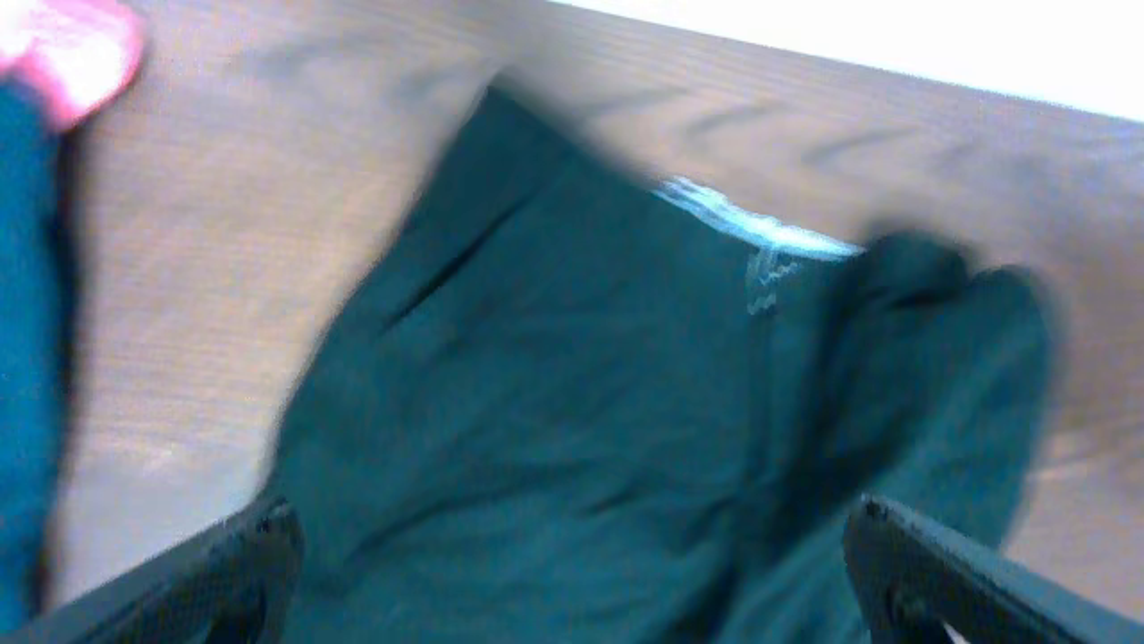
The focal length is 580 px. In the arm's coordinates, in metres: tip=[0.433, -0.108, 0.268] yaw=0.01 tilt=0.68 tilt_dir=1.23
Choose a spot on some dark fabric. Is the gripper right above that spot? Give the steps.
Dark fabric: pixel (585, 448)
Going straight down, the gripper lands at: (456, 454)
Gap right in the image ≈ 0.082 m
Gap up in the image ≈ 0.004 m
Image right, in the arm's axes = (cos(yaw), sin(yaw)) = (cos(0.01), sin(0.01)) = (1.000, 0.010)
Image up, in the arm's axes = (-sin(yaw), cos(yaw)) = (-0.010, 1.000)
Move = gap right × image right + gap up × image up = 0.082 × (1.000, 0.010) + 0.004 × (-0.010, 1.000) = (0.082, 0.005) m
Target = tip + move = (0.433, -0.108) + (0.082, 0.005) = (0.515, -0.103) m
Length of the move = √(0.082² + 0.005²) = 0.082 m
Lined up (within 0.02 m)? 0.082 ≥ 0.02, so no
